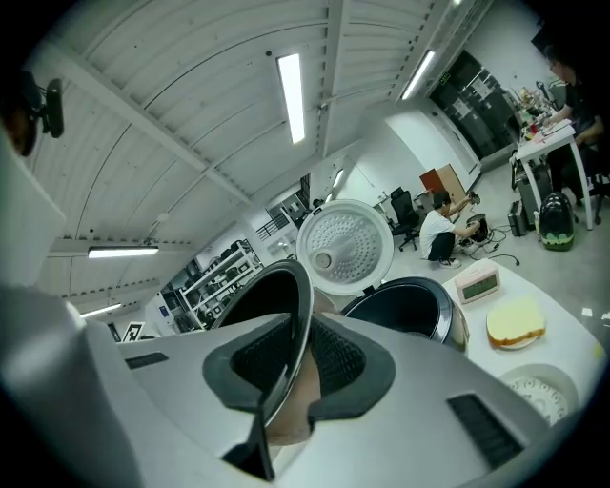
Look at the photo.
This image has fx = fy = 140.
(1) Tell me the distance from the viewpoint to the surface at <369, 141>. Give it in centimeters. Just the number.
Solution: 292.3
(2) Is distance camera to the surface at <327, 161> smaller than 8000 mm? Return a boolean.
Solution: True
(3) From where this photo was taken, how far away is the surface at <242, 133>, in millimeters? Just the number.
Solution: 1598
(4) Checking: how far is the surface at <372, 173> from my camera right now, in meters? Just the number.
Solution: 3.634
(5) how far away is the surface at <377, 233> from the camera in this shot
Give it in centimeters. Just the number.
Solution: 36.1
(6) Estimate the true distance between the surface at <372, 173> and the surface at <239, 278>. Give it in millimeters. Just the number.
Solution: 4323
